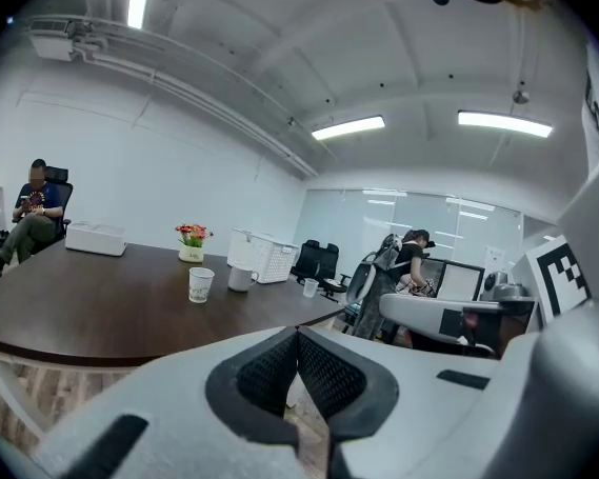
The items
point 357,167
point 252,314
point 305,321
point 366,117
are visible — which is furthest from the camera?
point 357,167

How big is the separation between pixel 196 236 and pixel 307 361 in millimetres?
764

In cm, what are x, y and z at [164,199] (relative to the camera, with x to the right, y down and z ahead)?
(-219.1, -68.8, 208.6)

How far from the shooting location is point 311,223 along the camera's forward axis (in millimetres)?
3744

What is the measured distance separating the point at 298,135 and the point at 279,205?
170.2cm

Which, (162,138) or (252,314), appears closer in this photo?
(252,314)

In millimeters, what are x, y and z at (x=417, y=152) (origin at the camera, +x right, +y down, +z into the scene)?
(2190, -1649, 2390)

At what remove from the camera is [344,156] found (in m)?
3.445

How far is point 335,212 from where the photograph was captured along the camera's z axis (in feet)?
11.081

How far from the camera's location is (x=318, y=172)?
3869 millimetres

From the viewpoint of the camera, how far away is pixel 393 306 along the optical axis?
0.116 m

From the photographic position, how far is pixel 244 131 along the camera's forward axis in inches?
98.58

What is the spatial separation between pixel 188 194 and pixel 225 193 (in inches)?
26.95

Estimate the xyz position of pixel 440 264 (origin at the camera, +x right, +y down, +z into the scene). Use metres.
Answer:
(1.587, 0.262, 1.439)

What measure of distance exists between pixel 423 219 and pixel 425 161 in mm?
1089

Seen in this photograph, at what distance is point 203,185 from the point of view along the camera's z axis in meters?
2.511

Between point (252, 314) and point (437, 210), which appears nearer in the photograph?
point (252, 314)

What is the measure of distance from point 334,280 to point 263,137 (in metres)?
3.004

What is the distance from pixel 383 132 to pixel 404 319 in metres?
3.799

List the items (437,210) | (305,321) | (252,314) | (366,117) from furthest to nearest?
(437,210), (366,117), (305,321), (252,314)

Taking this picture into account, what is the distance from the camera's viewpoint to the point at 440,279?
4.077 ft

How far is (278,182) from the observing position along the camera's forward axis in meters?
3.625

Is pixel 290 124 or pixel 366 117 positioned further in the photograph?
pixel 290 124
